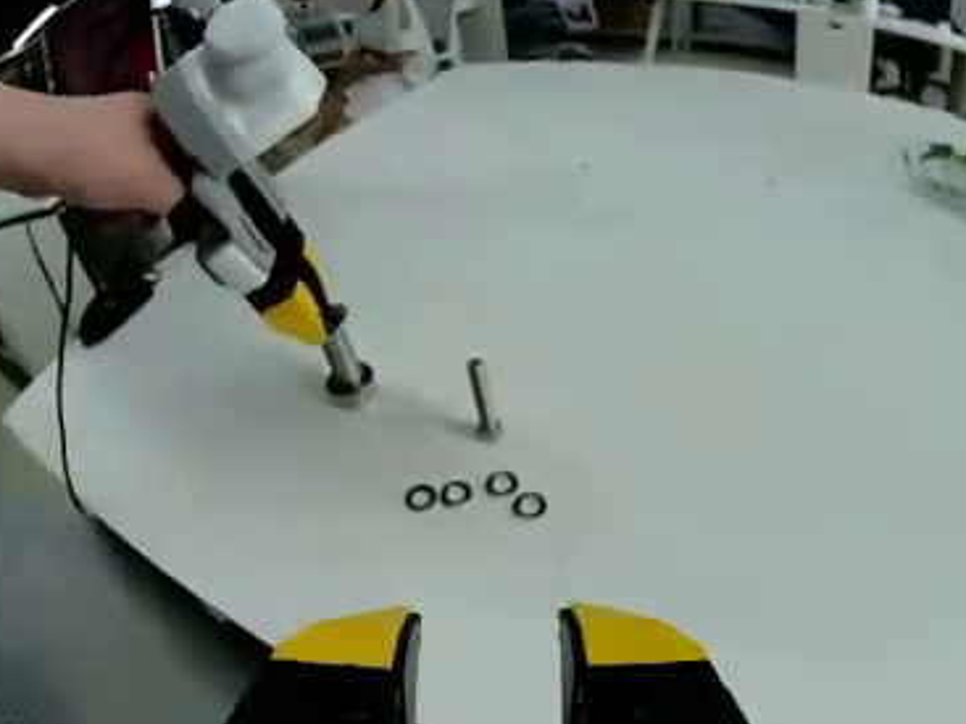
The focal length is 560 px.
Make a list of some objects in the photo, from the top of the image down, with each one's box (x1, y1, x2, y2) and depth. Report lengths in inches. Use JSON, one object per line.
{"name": "silver metal bolt", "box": [324, 324, 374, 408], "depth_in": 15.2}
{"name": "silver metal bolt", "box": [469, 358, 503, 442], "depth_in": 13.6}

